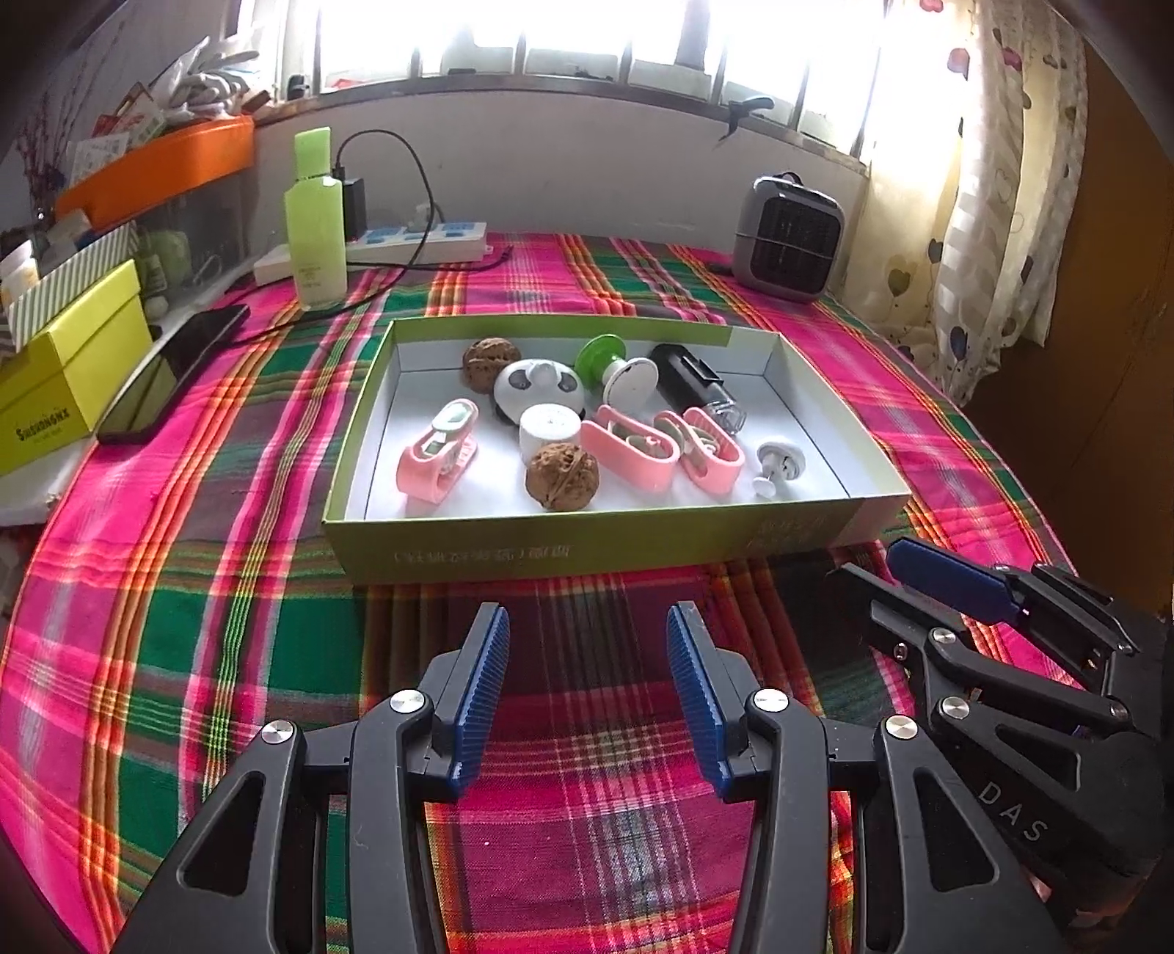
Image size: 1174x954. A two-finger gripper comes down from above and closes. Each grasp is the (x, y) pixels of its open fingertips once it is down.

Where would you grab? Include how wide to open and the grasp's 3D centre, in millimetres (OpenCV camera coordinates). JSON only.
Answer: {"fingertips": [[432, 410], [462, 540]], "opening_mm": 83, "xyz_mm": [-62, -15, 188]}

